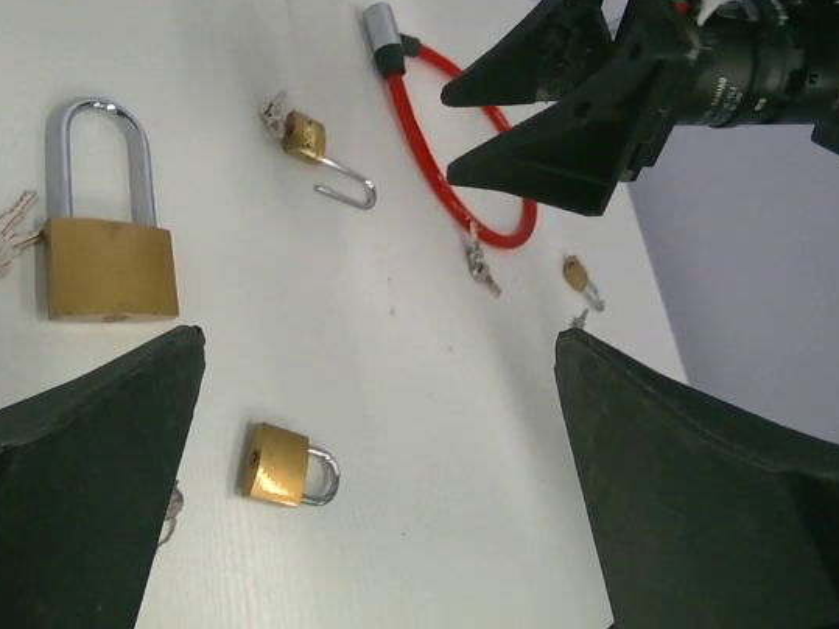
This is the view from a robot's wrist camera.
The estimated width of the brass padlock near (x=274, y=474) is 1.4 in.
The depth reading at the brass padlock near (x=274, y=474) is 11.9 in.
